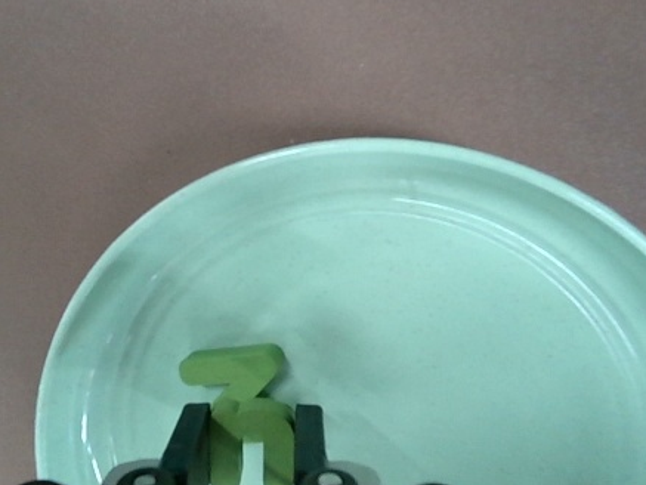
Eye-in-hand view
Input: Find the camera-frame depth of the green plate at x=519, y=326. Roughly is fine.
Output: Roughly 17 centimetres
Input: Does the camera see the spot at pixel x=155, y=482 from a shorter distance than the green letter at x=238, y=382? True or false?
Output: True
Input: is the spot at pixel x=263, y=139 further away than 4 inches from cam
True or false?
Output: True
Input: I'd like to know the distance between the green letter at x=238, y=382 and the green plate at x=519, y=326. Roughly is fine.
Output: Roughly 8 centimetres
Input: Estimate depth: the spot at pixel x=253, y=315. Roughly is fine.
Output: Roughly 18 centimetres
